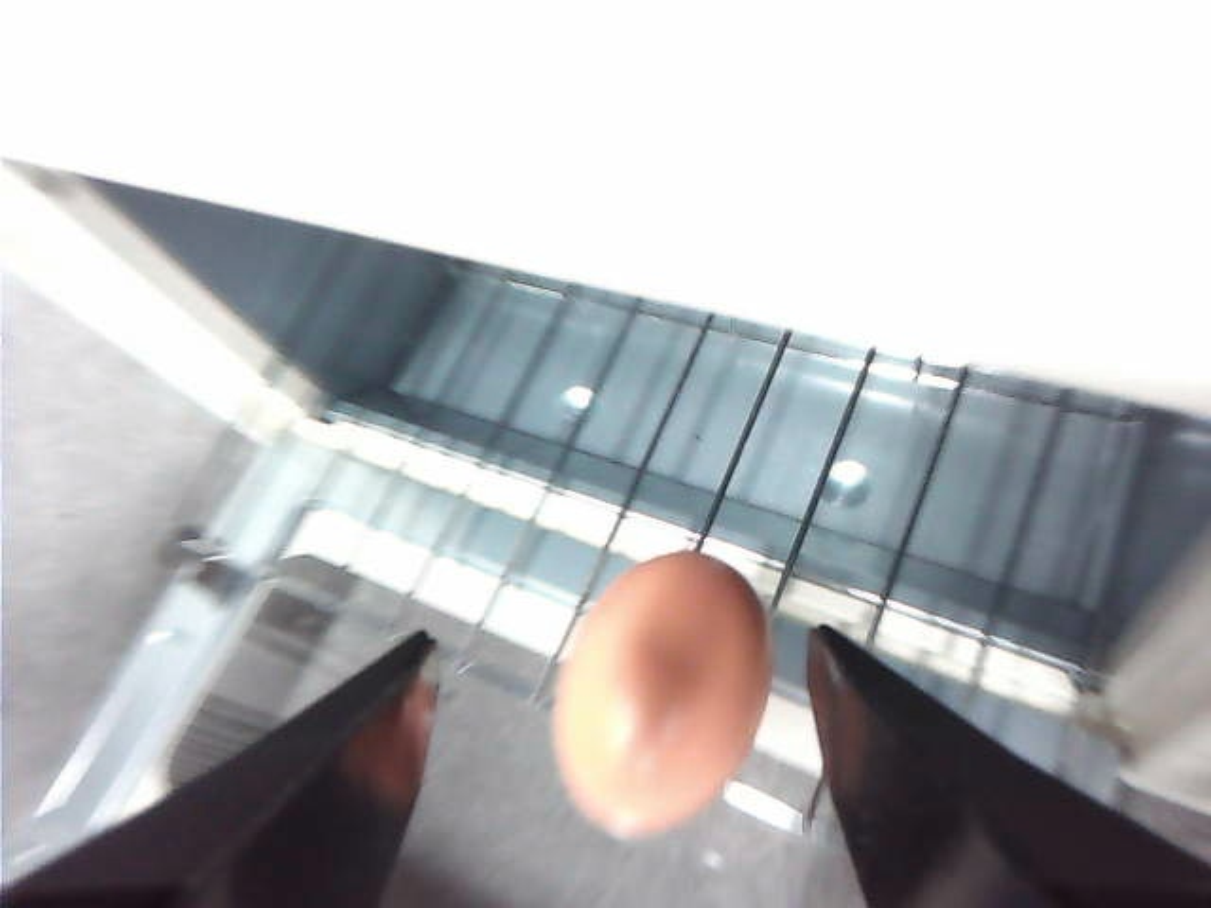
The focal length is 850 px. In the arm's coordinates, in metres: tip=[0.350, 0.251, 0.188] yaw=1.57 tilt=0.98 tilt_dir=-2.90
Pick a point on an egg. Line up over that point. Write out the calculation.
Egg: at (661, 689)
Going straight down, the gripper lands at: (704, 734)
Error right in the image ≈ -0.006 m
Error up in the image ≈ 0.008 m
Image right, in the arm's axes = (cos(yaw), sin(yaw)) = (cos(1.57), sin(1.57)) = (0.001, 1.000)
Image up, in the arm's axes = (-sin(yaw), cos(yaw)) = (-1.000, 0.001)
Move = error right * image right + error up * image up = -0.006 * (0.001, 1.000) + 0.008 * (-1.000, 0.001) = (-0.008, -0.006) m
Target = tip + move = (0.350, 0.251) + (-0.008, -0.006) = (0.342, 0.245) m
Distance to move = sqrt((-0.008)^2 + (-0.006)^2) = 0.010 m
Lined up to begin with (within 0.02 m)? 0.010 < 0.02, so yes
